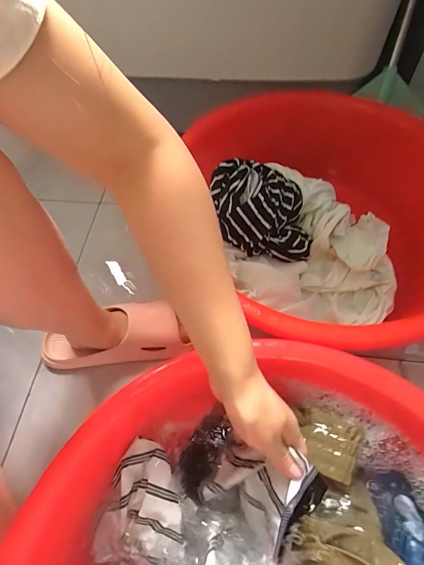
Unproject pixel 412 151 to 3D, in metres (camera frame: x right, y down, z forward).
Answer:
(0.409, -0.268, 0.671)

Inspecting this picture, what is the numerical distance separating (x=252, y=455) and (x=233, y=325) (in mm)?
159

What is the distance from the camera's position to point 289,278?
0.55 m

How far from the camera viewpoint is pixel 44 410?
20.57 inches

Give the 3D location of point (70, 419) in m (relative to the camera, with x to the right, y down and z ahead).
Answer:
(-0.223, 0.216, 0.517)

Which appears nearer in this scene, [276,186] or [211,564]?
[211,564]

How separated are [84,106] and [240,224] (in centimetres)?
32.7

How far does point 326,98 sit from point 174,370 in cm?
53.1

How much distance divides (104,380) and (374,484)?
0.41m

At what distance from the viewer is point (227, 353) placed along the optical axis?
28.2 cm

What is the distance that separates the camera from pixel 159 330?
53.6 centimetres

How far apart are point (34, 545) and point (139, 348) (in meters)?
0.26

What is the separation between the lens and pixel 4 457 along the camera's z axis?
0.48 metres

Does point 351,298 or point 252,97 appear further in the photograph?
point 252,97

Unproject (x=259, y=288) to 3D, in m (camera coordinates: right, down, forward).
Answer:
(0.078, 0.010, 0.534)

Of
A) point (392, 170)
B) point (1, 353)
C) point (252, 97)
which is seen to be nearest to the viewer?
point (1, 353)

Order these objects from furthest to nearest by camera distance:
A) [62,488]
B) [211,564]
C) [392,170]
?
[392,170] → [62,488] → [211,564]

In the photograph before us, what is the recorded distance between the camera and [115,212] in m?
0.77

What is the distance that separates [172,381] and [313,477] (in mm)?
176

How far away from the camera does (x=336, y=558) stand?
12.86 inches

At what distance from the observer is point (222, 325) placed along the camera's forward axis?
0.28 metres

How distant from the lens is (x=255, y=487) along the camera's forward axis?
334mm

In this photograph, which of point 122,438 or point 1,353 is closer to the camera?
point 122,438
